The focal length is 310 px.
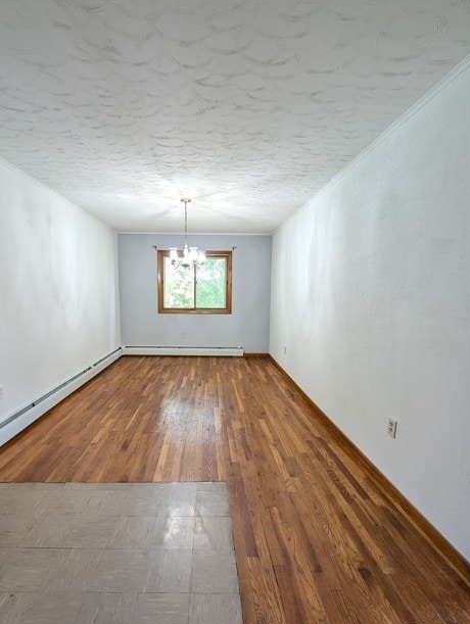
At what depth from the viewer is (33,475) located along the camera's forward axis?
212cm

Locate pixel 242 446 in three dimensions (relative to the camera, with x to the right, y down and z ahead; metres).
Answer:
(0.06, 1.19, 2.65)

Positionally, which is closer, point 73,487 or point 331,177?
point 73,487

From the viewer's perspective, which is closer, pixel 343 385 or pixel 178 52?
pixel 178 52

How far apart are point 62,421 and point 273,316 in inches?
159

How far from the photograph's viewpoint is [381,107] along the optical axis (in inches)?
80.0

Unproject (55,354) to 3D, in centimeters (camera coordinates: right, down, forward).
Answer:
(-220, 53, 355)

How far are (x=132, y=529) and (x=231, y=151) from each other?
276 centimetres

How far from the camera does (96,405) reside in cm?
350

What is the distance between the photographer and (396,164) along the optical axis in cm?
220

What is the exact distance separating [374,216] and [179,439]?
8.19ft

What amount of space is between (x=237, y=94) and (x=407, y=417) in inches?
86.4

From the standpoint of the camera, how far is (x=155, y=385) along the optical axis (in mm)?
4396

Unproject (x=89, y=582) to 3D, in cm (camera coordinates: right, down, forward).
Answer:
(-68, 127, 132)

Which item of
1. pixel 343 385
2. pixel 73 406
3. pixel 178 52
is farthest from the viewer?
pixel 73 406

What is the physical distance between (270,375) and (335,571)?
11.8 ft

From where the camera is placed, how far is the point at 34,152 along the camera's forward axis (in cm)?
254

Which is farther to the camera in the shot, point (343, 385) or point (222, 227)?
point (222, 227)

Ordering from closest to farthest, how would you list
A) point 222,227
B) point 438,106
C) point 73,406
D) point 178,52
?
1. point 178,52
2. point 438,106
3. point 73,406
4. point 222,227

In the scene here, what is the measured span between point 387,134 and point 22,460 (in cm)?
371

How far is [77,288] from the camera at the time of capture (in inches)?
166

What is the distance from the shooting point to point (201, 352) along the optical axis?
6.24m

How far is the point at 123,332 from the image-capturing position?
20.4ft
